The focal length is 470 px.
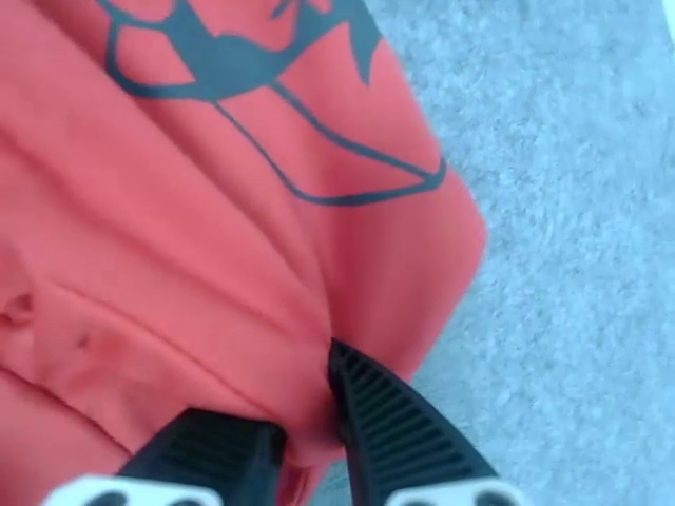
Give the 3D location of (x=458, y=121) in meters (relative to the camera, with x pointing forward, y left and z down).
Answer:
(0.191, -0.044, -0.053)

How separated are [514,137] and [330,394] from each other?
5.83 inches

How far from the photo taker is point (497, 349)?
227 millimetres

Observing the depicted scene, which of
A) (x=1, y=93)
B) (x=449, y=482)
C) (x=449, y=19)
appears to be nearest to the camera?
(x=449, y=482)

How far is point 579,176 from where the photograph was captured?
23.5cm

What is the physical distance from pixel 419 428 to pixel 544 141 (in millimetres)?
170

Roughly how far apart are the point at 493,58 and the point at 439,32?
0.030 meters

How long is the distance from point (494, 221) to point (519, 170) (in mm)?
26

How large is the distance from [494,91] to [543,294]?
103 mm

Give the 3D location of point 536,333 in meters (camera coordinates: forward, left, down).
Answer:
(0.239, -0.094, 0.040)

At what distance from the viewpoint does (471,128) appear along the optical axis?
195 millimetres

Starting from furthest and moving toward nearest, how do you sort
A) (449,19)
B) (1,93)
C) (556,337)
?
(556,337), (449,19), (1,93)

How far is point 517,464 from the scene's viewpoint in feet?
0.808

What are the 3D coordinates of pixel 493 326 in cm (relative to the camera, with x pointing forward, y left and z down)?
(22.2, -6.8, 3.4)

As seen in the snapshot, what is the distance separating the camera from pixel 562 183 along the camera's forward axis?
0.754 ft

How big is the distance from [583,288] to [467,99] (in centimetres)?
12.5

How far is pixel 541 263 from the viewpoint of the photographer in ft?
0.761

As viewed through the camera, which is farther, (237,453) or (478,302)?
(478,302)

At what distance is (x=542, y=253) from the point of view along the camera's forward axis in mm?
231

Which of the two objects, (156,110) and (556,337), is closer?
(156,110)

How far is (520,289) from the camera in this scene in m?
0.228

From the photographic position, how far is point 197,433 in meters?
0.090
